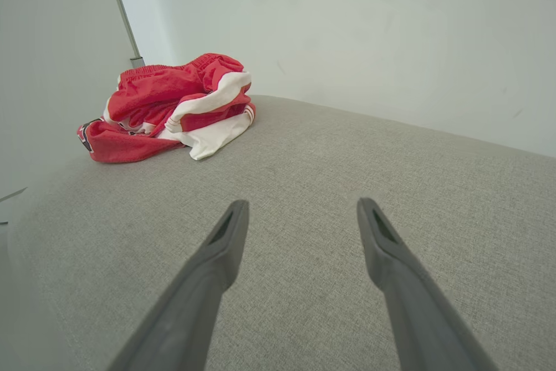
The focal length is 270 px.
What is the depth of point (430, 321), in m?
0.063
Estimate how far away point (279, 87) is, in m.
0.800
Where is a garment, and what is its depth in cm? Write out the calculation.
Pixel: (182, 106)
Edges: (77, 131), (249, 97)
Size in the image = sqrt((249 - 77)**2 + (131 - 97)**2) = 175 px
Real size ~ 23.1 cm
Depth = focal length * real size / size in the image = 270 * 23.1 / 175 = 35.6 cm
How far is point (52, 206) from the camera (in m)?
0.313
